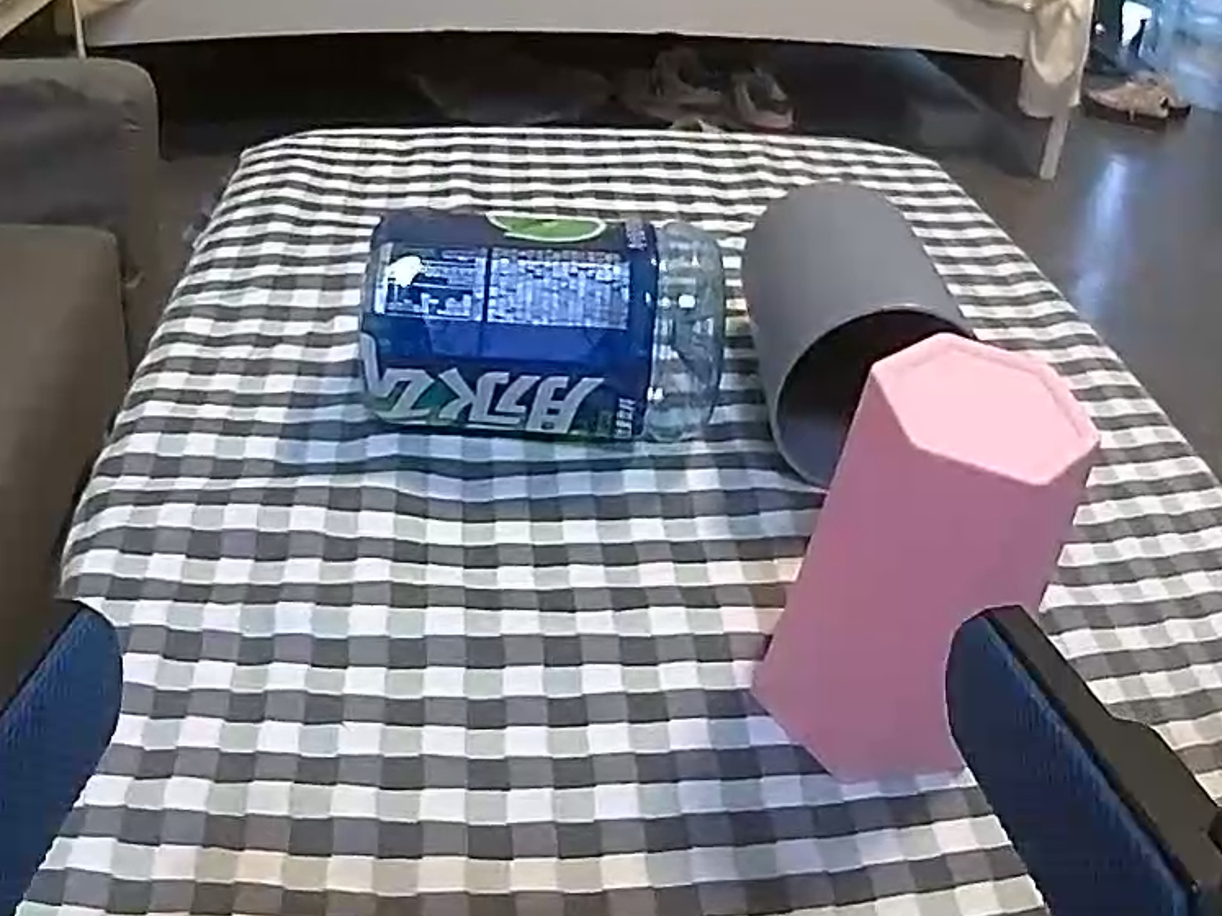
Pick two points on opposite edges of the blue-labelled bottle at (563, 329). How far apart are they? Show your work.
Physical span ≈ 11.0 cm
Edge pixels: (358, 323), (723, 334)
Span in pixels = √((723 - 358)² + (334 - 323)²) = 365 px
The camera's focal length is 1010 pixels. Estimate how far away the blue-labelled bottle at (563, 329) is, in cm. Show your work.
Distance from the camera = focal length · physical span / span in pixels = 1010 · 11.0 / 365 = 30.4 cm
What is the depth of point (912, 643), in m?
0.199
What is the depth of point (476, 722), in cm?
23.4
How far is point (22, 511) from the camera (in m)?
0.649
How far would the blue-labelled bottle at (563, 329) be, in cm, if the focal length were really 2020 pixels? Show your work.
Distance from the camera = focal length · physical span / span in pixels = 2020 · 11.0 / 365 = 60.9 cm
